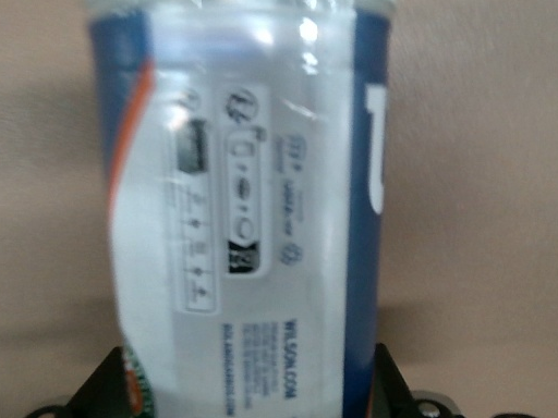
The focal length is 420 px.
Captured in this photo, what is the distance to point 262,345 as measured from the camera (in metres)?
0.095

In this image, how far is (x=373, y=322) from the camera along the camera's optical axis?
0.391 feet

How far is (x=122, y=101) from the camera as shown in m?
0.085

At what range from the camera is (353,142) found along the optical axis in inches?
3.65

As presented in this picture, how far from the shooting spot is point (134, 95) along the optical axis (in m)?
0.083

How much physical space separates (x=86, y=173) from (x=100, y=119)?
0.214ft

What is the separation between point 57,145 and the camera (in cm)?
14.9

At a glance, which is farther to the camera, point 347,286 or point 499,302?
point 499,302

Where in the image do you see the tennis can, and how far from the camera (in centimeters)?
[243, 157], 8.4 centimeters

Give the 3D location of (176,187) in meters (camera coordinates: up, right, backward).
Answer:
(0.004, -0.021, -0.086)

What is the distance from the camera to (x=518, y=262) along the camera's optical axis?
15.5 centimetres

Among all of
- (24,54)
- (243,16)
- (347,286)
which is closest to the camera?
(243,16)

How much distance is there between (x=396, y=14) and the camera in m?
0.135

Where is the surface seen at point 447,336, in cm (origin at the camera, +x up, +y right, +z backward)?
(-5.0, 6.5, -16.4)

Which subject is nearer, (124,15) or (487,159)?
(124,15)

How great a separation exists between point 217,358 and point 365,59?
0.244ft

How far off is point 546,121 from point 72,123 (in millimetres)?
163
